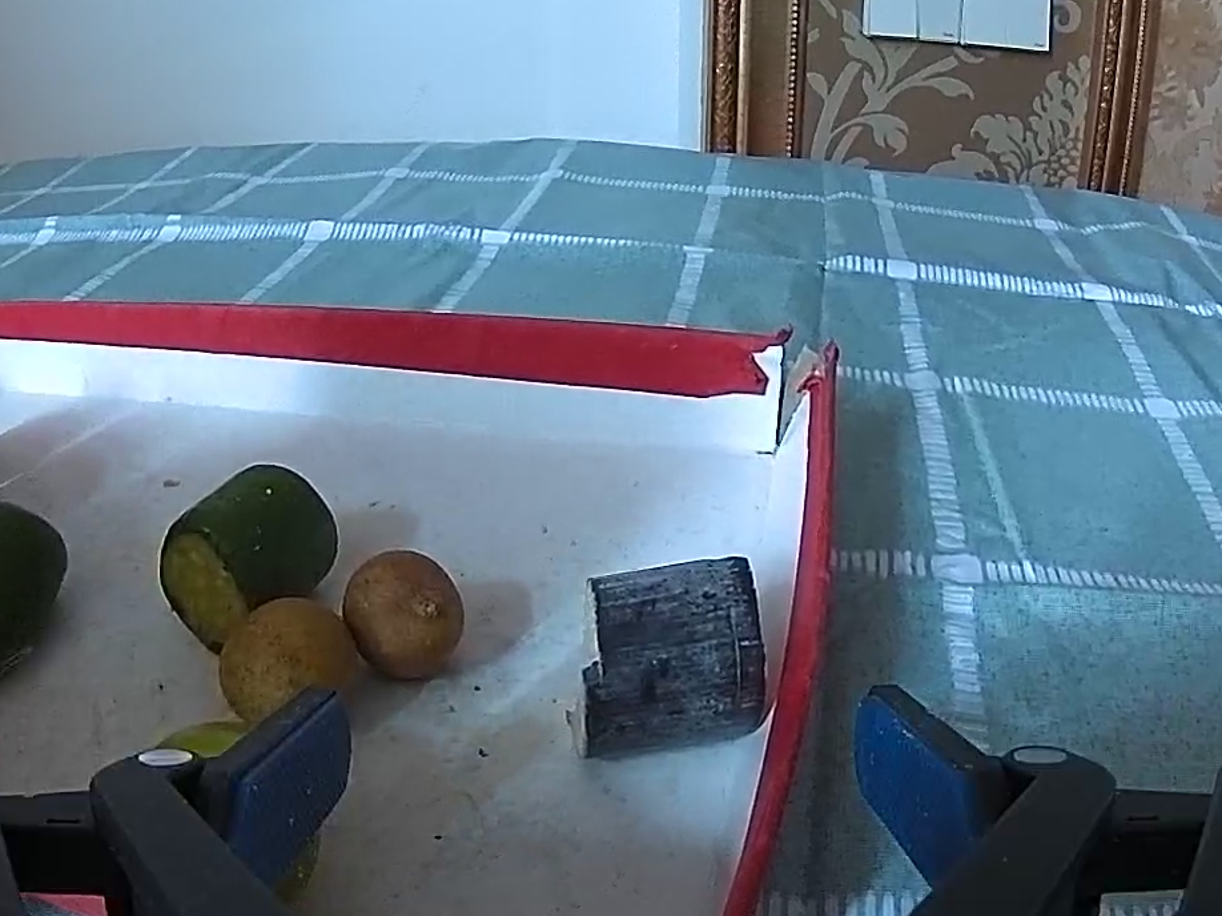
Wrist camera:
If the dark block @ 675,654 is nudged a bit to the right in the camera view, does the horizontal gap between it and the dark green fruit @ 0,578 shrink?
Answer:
no
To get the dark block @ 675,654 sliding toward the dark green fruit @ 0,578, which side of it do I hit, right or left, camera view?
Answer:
right
